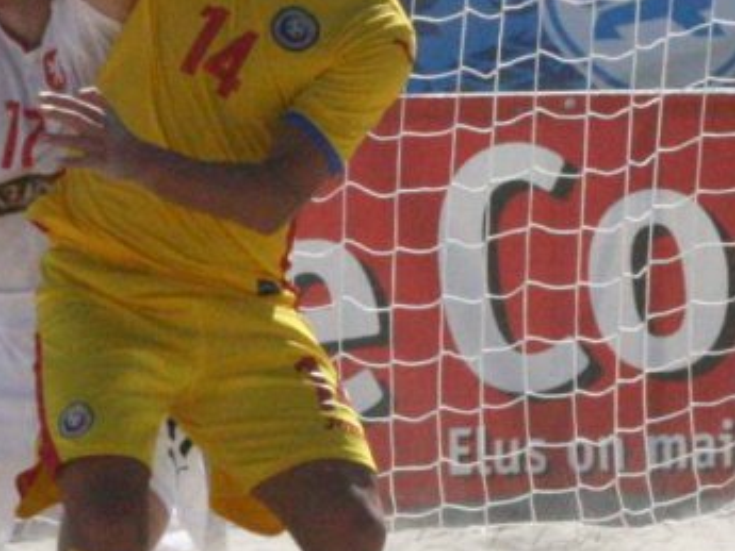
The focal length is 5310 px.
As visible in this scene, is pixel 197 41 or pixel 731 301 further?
pixel 731 301

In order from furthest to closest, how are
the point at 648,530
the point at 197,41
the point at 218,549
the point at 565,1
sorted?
the point at 565,1, the point at 648,530, the point at 218,549, the point at 197,41

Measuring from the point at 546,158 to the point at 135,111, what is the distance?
9712 millimetres

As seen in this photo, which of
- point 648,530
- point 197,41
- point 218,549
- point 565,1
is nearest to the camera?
point 197,41

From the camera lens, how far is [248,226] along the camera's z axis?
7709 millimetres

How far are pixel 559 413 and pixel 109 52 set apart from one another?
9.35m

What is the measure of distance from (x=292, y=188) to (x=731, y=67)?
14226mm

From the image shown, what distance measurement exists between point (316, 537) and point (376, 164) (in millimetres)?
9773

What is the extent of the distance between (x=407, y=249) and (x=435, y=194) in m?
0.21

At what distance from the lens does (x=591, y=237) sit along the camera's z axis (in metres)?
17.5

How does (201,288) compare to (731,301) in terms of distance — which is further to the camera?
(731,301)

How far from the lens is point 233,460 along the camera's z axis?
7.93 metres

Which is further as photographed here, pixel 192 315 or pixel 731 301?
pixel 731 301

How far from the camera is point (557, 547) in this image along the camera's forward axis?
1588 cm

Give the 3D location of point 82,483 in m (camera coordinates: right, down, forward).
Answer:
(-0.41, 0.30, 7.67)

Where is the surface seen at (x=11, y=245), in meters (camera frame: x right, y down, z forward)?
(-0.60, -0.05, 8.98)

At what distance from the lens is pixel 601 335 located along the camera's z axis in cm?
1749

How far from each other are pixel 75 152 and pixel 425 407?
996cm

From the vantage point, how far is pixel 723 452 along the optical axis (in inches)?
686

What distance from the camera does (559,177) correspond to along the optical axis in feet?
57.6

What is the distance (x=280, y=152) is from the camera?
25.4 feet

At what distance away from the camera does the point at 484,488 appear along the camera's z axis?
1728cm

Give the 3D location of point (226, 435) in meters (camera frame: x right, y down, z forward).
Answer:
(-0.21, 0.24, 7.92)
